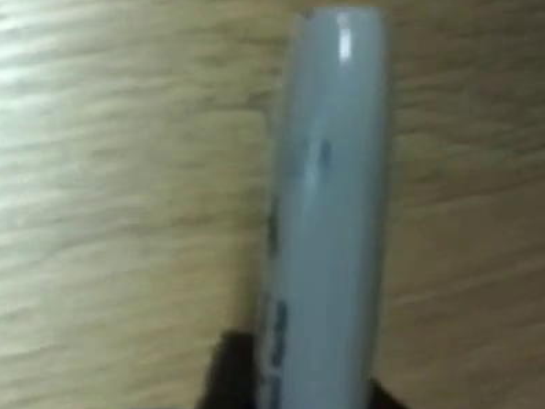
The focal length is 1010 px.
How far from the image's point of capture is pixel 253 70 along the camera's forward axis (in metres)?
0.19

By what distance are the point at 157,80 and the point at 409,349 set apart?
6.7 centimetres

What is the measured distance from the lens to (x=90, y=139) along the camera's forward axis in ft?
0.60

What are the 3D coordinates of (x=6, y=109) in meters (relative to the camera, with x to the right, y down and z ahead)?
(-0.048, -0.017, 0.179)

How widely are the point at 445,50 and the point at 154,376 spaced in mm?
82

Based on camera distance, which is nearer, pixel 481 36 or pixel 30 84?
pixel 30 84

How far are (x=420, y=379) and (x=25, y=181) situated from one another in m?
0.08

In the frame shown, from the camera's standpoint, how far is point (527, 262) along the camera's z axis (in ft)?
0.65

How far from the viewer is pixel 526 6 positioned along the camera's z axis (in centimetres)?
20.7

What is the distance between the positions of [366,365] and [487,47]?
9.0 cm

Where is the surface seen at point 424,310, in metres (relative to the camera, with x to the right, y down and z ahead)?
(0.027, 0.020, 0.191)

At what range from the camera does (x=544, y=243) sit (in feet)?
0.65

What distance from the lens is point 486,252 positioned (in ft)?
0.64

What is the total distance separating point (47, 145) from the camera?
0.18 meters

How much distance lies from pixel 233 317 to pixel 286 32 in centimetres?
5.4

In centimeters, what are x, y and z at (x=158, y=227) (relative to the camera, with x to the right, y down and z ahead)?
(-2.0, 0.4, 18.2)

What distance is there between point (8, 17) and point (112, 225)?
0.04 meters

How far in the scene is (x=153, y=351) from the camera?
0.582ft

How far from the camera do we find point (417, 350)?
18.9 centimetres
